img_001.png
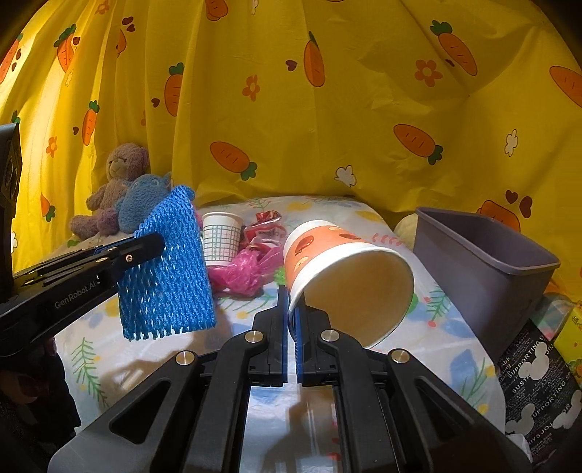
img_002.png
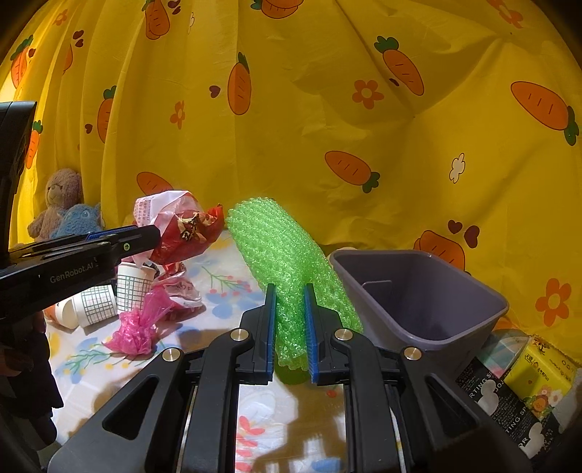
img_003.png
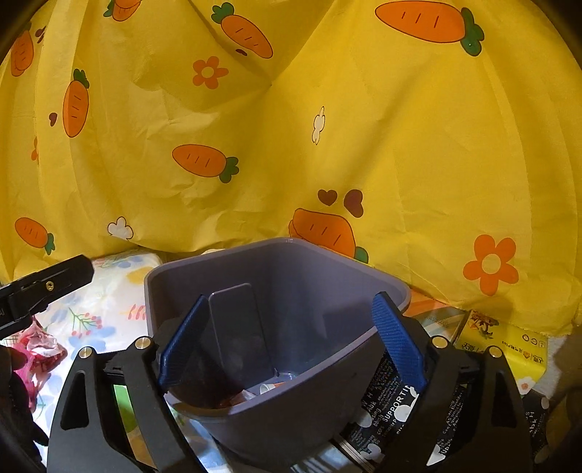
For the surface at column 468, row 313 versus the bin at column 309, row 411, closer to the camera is the bin at column 309, row 411.
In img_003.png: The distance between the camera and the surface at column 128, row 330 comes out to 23 centimetres.
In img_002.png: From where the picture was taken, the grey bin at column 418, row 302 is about 39 centimetres away.
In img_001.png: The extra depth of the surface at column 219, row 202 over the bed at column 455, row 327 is 47 centimetres.
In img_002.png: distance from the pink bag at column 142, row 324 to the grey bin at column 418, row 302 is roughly 48 centimetres
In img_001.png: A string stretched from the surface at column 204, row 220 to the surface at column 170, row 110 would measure 50 centimetres.
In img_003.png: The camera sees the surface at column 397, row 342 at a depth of 8 centimetres.
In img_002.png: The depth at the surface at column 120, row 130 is 41 centimetres.
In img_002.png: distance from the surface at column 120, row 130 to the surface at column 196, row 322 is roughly 52 centimetres
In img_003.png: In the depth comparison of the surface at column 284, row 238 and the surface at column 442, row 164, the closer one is the surface at column 442, row 164.
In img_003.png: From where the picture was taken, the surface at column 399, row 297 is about 20 centimetres away.
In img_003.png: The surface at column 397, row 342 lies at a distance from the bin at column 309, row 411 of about 10 centimetres.
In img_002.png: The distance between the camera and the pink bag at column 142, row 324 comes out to 22 centimetres.
